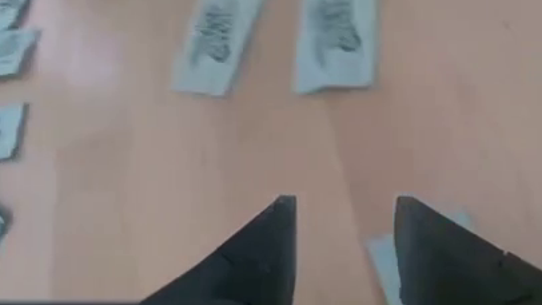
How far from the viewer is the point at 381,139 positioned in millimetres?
158

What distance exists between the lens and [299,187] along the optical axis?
0.542 feet

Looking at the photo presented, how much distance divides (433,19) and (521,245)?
9.0 cm

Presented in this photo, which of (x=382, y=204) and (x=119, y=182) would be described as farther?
(x=119, y=182)

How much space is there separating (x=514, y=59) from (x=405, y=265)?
94 mm

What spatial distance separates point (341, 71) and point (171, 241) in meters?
0.098

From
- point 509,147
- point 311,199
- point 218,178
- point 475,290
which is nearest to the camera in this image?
point 475,290

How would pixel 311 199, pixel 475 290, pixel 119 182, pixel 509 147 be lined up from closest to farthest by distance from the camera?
pixel 475 290
pixel 509 147
pixel 311 199
pixel 119 182

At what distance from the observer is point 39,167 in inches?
9.10

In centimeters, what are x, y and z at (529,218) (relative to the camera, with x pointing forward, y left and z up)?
(12.9, -8.1, -2.1)

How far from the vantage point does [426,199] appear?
0.471ft

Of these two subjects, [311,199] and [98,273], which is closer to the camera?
[311,199]

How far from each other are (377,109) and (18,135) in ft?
0.647

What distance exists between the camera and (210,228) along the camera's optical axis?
17.6cm

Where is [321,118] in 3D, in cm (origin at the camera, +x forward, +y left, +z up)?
(17.1, -2.0, 1.3)

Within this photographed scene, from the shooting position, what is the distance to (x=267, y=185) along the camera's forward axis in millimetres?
172

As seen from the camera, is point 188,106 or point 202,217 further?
point 188,106

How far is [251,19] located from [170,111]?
5.7 centimetres

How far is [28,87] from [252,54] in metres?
0.143

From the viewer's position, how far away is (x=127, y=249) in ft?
0.624

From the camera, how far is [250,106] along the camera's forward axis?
188 mm

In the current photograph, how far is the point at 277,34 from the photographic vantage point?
19.4 cm

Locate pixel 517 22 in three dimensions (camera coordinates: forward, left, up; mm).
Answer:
(150, -89, 47)
